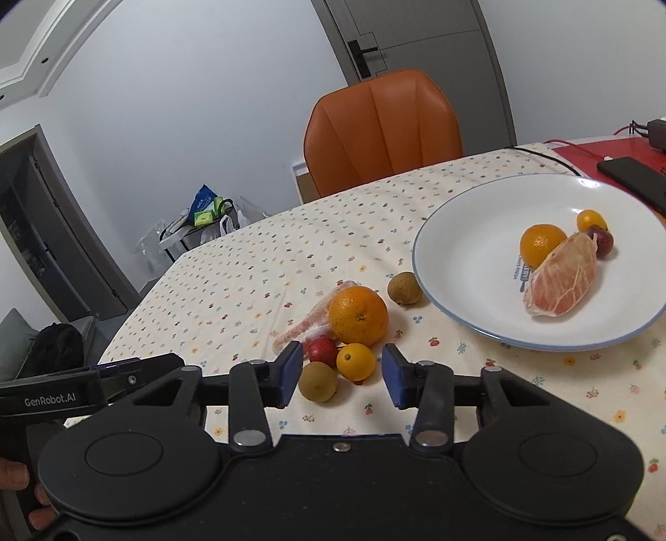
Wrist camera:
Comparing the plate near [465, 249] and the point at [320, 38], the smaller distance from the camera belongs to the plate near [465, 249].
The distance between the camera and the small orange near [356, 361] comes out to 191 mm.
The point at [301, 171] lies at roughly 1830 mm from the camera.
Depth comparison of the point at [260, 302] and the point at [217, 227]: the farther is the point at [217, 227].
